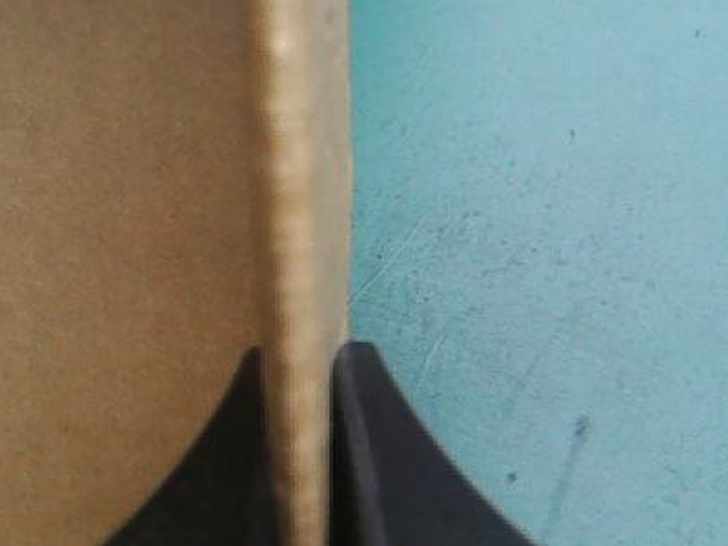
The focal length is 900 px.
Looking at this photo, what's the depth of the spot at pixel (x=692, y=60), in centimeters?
47.1 centimeters
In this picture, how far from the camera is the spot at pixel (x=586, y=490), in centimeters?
41.1 centimeters
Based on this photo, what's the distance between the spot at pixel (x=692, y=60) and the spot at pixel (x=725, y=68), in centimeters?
1.6 centimeters
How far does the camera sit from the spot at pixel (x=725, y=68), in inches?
18.5 inches
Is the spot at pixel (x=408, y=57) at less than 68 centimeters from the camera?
Yes
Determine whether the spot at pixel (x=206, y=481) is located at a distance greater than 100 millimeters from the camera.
No
